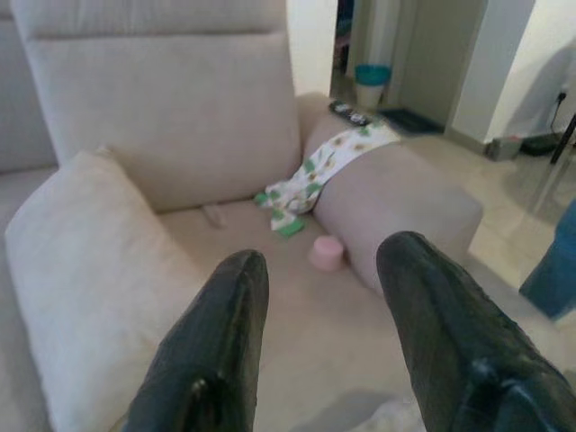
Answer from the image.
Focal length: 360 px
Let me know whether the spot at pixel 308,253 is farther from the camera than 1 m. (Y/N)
N
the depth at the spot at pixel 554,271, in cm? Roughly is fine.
91 cm from the camera.
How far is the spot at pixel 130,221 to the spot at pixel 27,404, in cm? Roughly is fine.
28 cm or so.
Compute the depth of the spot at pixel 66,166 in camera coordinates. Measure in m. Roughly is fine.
That's 0.72 m.
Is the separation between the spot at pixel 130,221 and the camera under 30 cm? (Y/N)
N
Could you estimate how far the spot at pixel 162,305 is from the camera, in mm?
Close to 477 mm.
